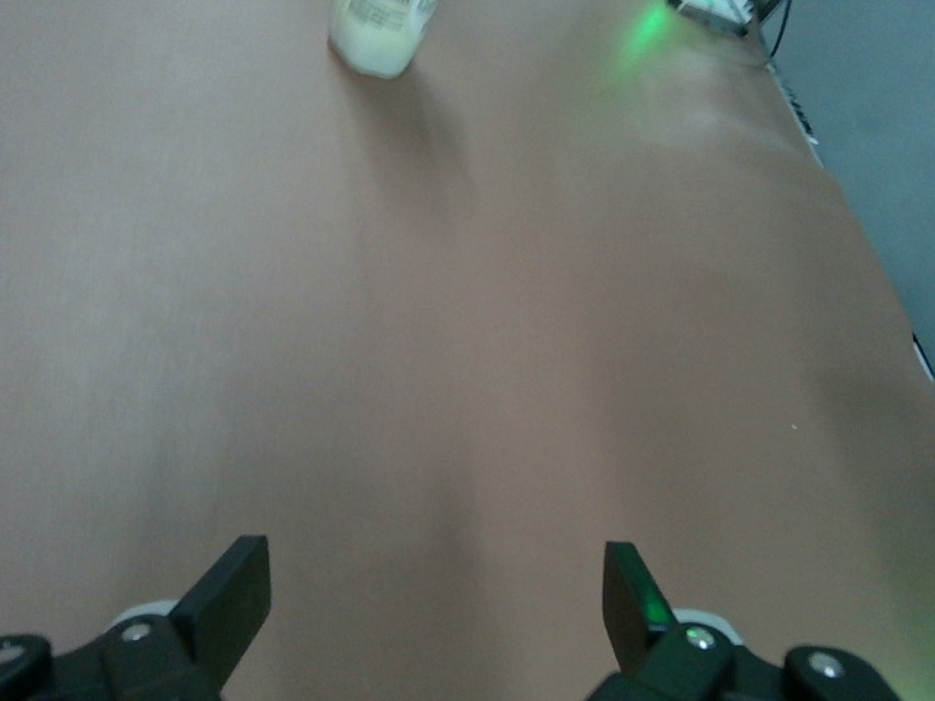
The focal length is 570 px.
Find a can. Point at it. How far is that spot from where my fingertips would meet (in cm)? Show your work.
Where the fingertips would meet: pixel (436, 570), depth ≈ 16.4 cm
Can: pixel (383, 29), depth ≈ 42.2 cm
Forward = object depth - fingertip depth = 42.2 - 16.4 = 25.8 cm
Right of the fingertips ≈ -5.6 cm
Down from the fingertips ≈ -30.8 cm
Straight-line distance = √(forward² + right² + down²) = √(25.8² + (-5.6)² + (-30.8)²) = 40.6 cm
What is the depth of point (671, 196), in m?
0.570
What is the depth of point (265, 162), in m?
0.370
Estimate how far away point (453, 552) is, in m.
0.310
